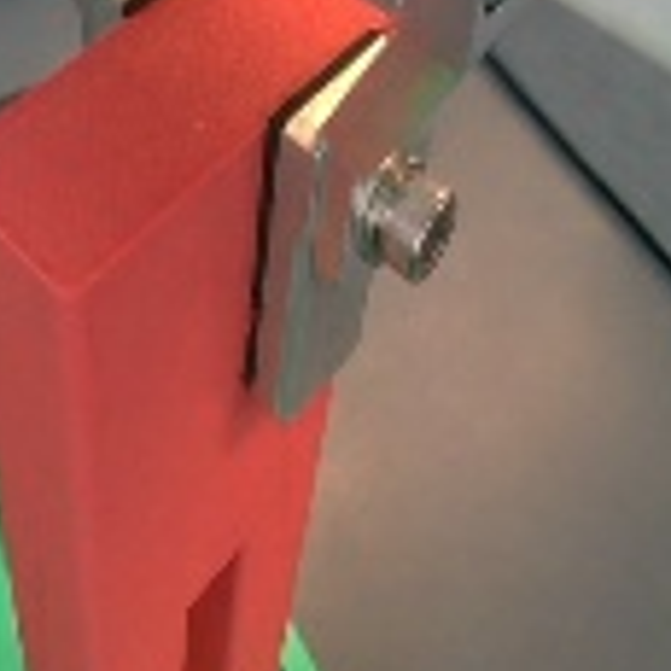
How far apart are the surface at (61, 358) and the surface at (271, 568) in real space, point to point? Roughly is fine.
approx. 93mm
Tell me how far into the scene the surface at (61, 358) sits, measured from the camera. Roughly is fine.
approx. 104mm
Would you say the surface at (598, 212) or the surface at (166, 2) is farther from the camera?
the surface at (598, 212)
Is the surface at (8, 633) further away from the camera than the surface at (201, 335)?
yes
